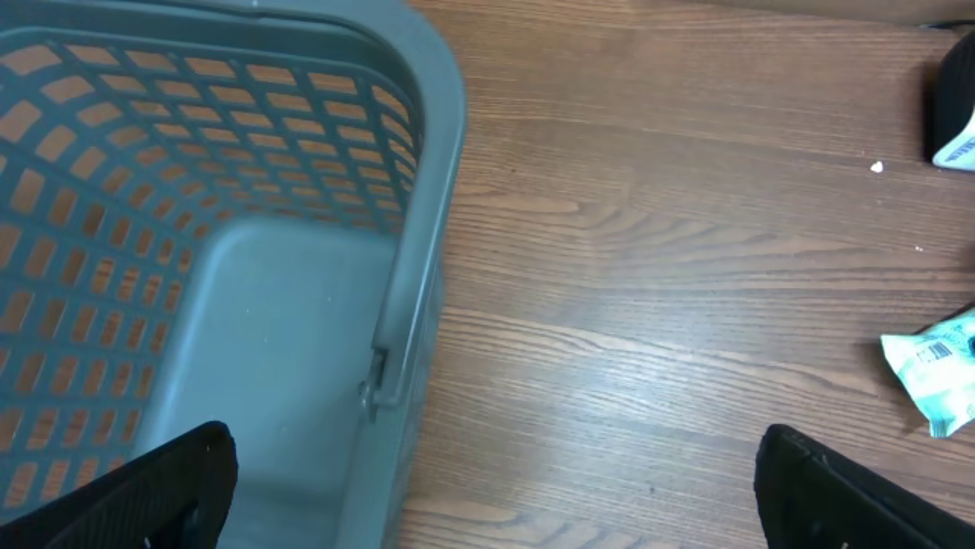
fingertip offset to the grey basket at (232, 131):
16.9 centimeters left, then 1.6 centimeters up, then 25.9 centimeters forward
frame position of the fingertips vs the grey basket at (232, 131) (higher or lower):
lower
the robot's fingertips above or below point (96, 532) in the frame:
above
